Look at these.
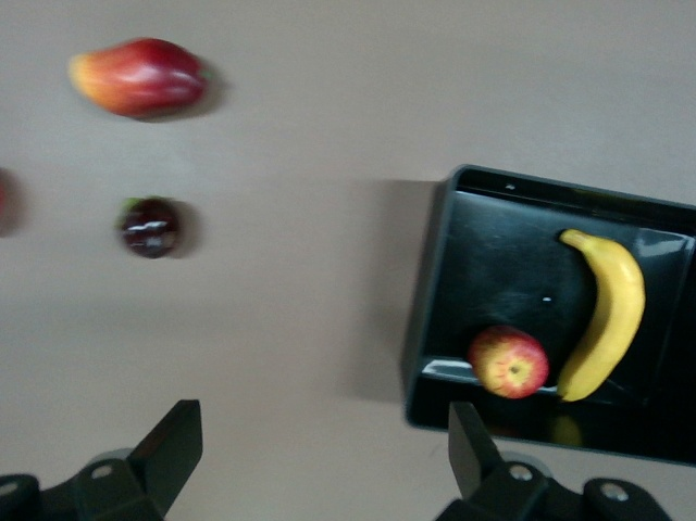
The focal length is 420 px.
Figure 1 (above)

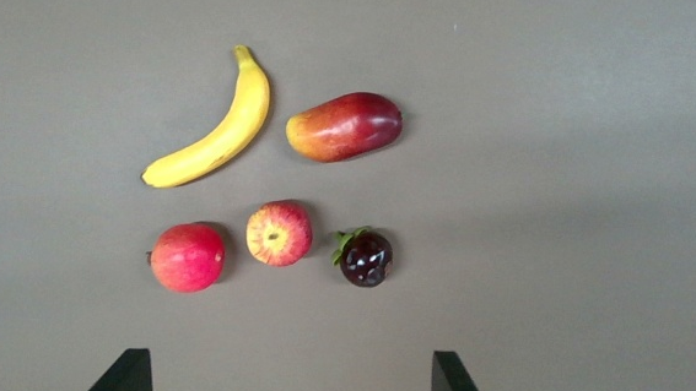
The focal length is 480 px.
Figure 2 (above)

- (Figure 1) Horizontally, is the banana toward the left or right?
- Right
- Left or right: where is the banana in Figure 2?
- Left
